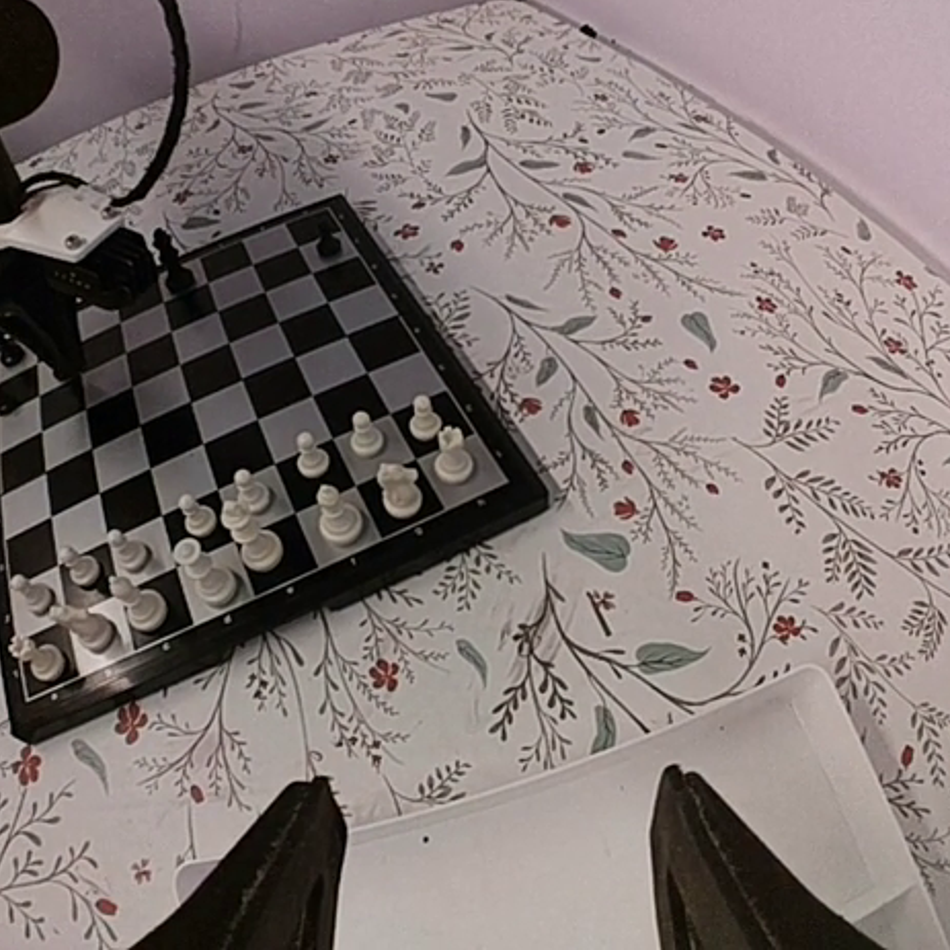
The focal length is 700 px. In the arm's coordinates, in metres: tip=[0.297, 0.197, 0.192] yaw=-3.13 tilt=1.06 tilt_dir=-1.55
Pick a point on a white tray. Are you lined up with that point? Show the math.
White tray: at (536, 862)
Where the gripper would land, going straight down: (501, 857)
Offset right in the picture: about 0.014 m
Offset up in the picture: about -0.002 m
Picture right, in the arm's axes = (cos(yaw), sin(yaw)) = (cos(-3.13), sin(-3.13)) = (-1.000, -0.012)
Picture up, in the arm's axes = (-sin(yaw), cos(yaw)) = (0.012, -1.000)
Move = offset right * picture right + offset up * picture up = 0.014 * (-1.000, -0.012) + (-0.002) * (0.012, -1.000) = (-0.014, 0.002) m
Target = tip + move = (0.297, 0.197) + (-0.014, 0.002) = (0.283, 0.199) m
Distance to move = sqrt((-0.014)^2 + 0.002^2) = 0.014 m
Lined up (within 0.02 m)? 0.014 < 0.02, so yes
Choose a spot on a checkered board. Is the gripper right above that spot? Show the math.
Checkered board: at (200, 386)
Where the gripper would land, going straight down: (501, 857)
Offset right in the picture: about -0.161 m
Offset up in the picture: about 0.233 m
Picture right, in the arm's axes = (cos(yaw), sin(yaw)) = (cos(-3.13), sin(-3.13)) = (-1.000, -0.012)
Picture up, in the arm's axes = (-sin(yaw), cos(yaw)) = (0.012, -1.000)
Move = offset right * picture right + offset up * picture up = -0.161 * (-1.000, -0.012) + 0.233 * (0.012, -1.000) = (0.164, -0.231) m
Target = tip + move = (0.297, 0.197) + (0.164, -0.231) = (0.461, -0.034) m
Distance to move = sqrt(0.164^2 + (-0.231)^2) = 0.283 m
Lined up (within 0.02 m)? 0.283 >= 0.02, so no
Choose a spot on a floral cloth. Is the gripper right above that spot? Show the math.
Floral cloth: at (811, 466)
Where the gripper would land, going straight down: (501, 857)
Offset right in the picture: about 0.168 m
Offset up in the picture: about 0.179 m
Picture right, in the arm's axes = (cos(yaw), sin(yaw)) = (cos(-3.13), sin(-3.13)) = (-1.000, -0.012)
Picture up, in the arm's axes = (-sin(yaw), cos(yaw)) = (0.012, -1.000)
Move = offset right * picture right + offset up * picture up = 0.168 * (-1.000, -0.012) + 0.179 * (0.012, -1.000) = (-0.166, -0.181) m
Target = tip + move = (0.297, 0.197) + (-0.166, -0.181) = (0.131, 0.016) m
Distance to move = sqrt((-0.166)^2 + (-0.181)^2) = 0.246 m
Lined up (within 0.02 m)? 0.246 >= 0.02, so no
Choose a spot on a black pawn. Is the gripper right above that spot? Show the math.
Black pawn: at (181, 282)
Where the gripper would land, going straight down: (501, 857)
Offset right in the picture: about -0.197 m
Offset up in the picture: about 0.320 m
Picture right, in the arm's axes = (cos(yaw), sin(yaw)) = (cos(-3.13), sin(-3.13)) = (-1.000, -0.012)
Picture up, in the arm's axes = (-sin(yaw), cos(yaw)) = (0.012, -1.000)
Move = offset right * picture right + offset up * picture up = -0.197 * (-1.000, -0.012) + 0.320 * (0.012, -1.000) = (0.201, -0.318) m
Target = tip + move = (0.297, 0.197) + (0.201, -0.318) = (0.498, -0.121) m
Distance to move = sqrt(0.201^2 + (-0.318)^2) = 0.376 m
Lined up (within 0.02 m)? 0.376 >= 0.02, so no
